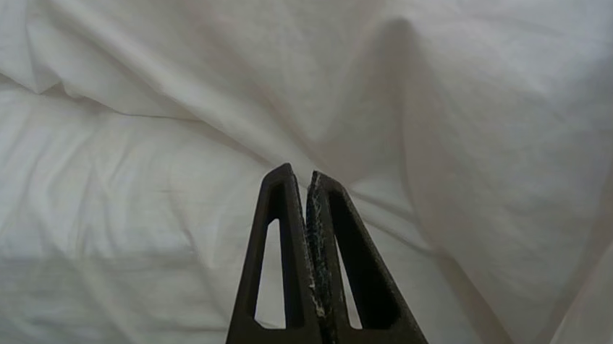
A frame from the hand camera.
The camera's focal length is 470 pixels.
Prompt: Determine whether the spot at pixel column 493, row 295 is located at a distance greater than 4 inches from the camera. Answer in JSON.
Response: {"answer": true}

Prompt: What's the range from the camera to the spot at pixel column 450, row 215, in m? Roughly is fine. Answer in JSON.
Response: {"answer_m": 0.20}

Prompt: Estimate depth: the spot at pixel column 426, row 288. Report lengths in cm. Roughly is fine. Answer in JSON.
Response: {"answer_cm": 26}

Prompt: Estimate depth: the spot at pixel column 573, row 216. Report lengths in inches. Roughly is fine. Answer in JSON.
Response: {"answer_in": 7}

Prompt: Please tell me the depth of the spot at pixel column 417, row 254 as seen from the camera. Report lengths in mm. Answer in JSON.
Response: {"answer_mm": 254}

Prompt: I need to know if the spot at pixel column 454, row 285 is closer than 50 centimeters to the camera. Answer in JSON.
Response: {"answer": true}

